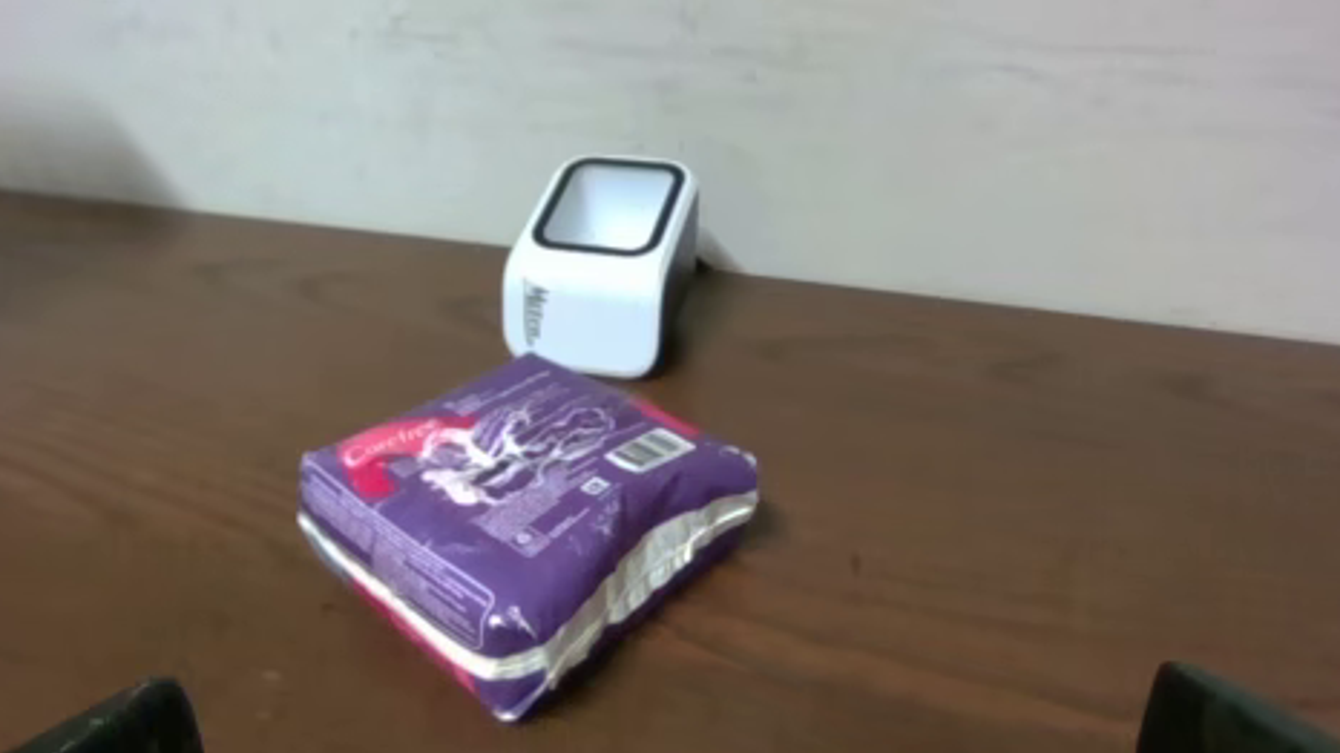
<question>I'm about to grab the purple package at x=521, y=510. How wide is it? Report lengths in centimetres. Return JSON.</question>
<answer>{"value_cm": 12.0}</answer>
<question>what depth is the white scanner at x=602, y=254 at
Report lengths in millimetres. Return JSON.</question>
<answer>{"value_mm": 484}</answer>
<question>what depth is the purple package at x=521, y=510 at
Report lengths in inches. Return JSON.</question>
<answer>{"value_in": 12.1}</answer>
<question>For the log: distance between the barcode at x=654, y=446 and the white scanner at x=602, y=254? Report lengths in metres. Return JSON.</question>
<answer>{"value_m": 0.175}</answer>
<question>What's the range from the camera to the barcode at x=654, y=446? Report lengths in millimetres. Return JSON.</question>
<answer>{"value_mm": 339}</answer>
